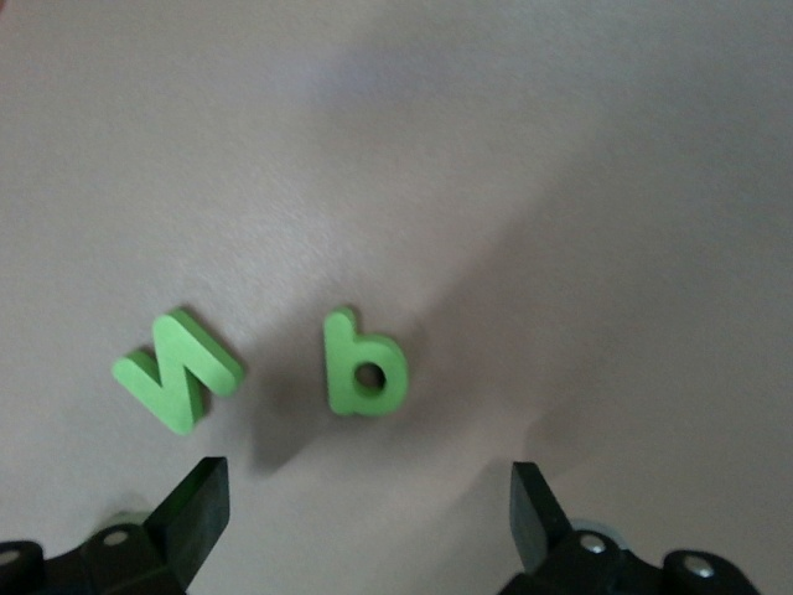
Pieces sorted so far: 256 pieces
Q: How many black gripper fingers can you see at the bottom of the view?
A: There are two black gripper fingers in view.
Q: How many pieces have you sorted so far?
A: 256 pieces
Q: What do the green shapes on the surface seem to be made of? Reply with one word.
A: Foam
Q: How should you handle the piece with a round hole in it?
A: Grip it gently by its outer edges so that it doesn't get squashed or bent.
Q: to point at the flat green letters at (363, 363) how must the gripper move in left right and up down
No need to be exact. Spell it out.
A: Left by zero centimetres, up by four centimetres.
